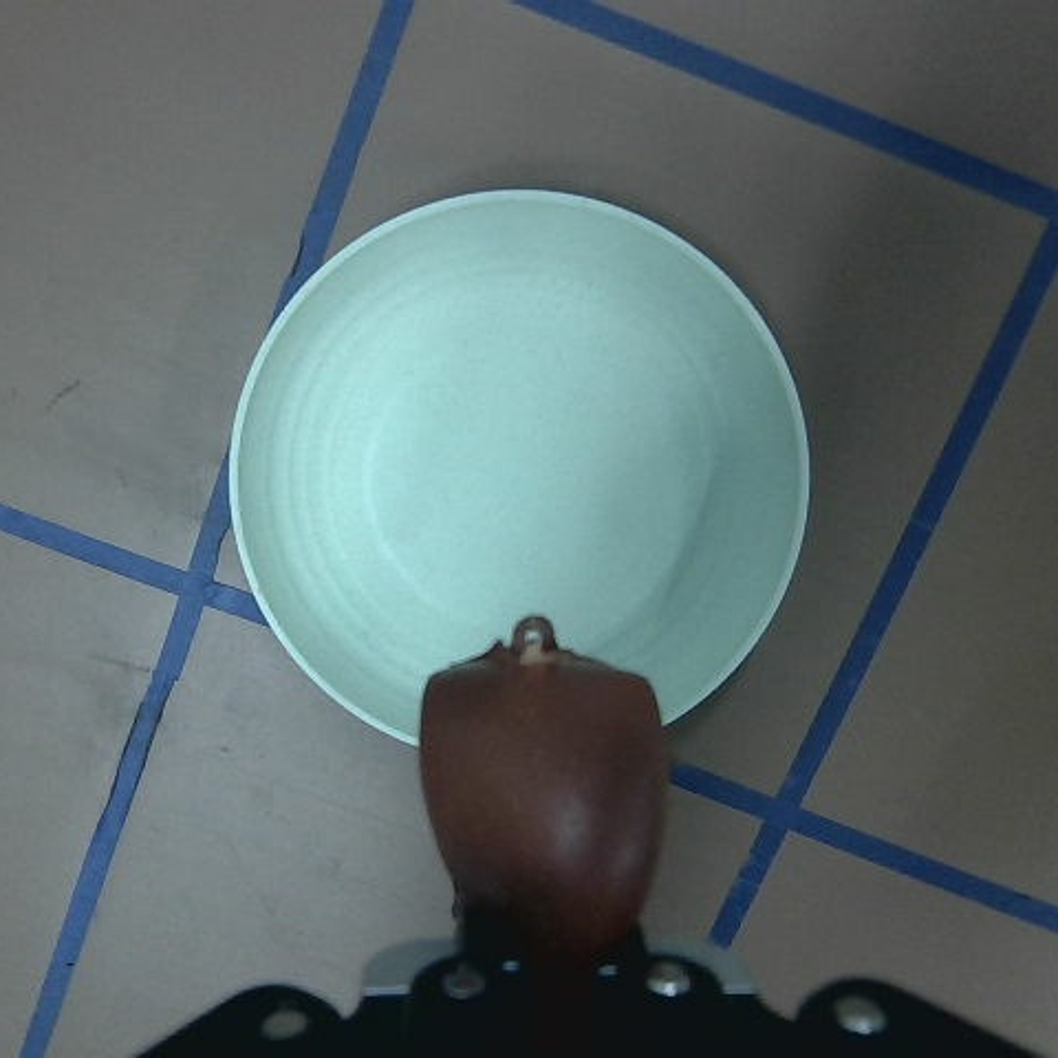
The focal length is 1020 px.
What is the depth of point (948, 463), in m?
0.368
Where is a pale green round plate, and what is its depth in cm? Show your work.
Location: (521, 408)
Edge pixels: (232, 484), (806, 439)
Size in pixels = sqrt((806 - 232)^2 + (484 - 439)^2) = 576 px
Physical size: about 19.7 cm
Depth = focal length * physical size / size in pixels = 1020 * 19.7 / 576 = 34.9 cm
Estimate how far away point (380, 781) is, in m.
0.400
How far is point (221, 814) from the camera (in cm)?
40.6
